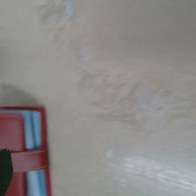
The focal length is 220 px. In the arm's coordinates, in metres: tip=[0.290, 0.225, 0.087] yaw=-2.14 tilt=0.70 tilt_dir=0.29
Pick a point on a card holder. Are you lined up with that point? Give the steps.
Card holder: at (7, 140)
Going straight down, the gripper lands at: (177, 125)
Error right in the image ≈ -0.176 m
Error up in the image ≈ -0.035 m
Image right, in the arm's axes = (cos(yaw), sin(yaw)) = (cos(-2.14), sin(-2.14)) = (-0.539, -0.842)
Image up, in the arm's axes = (-sin(yaw), cos(yaw)) = (0.842, -0.539)
Move = error right * image right + error up * image up = -0.176 * (-0.539, -0.842) + (-0.035) * (0.842, -0.539) = (0.065, 0.167) m
New position = tip + move = (0.290, 0.225) + (0.065, 0.167) = (0.355, 0.392) m
Length of the move = sqrt(0.065^2 + 0.167^2) = 0.179 m
Lined up (within 0.02 m)? 0.179 >= 0.02, so no
